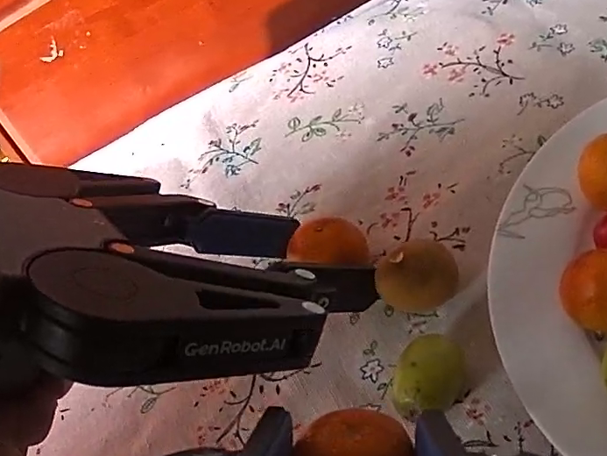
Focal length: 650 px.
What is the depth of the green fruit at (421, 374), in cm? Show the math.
Actual span: about 2.6 cm
Endpoints: (390, 381), (467, 366)
Span in pixels = sqrt((467 - 390)^2 + (381 - 366)^2) = 78 px
Depth = focal length * actual span / span in pixels = 650 * 2.6 / 78 = 21.7 cm
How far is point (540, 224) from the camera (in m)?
0.239
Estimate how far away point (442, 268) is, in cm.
23.6
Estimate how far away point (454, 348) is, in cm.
21.7
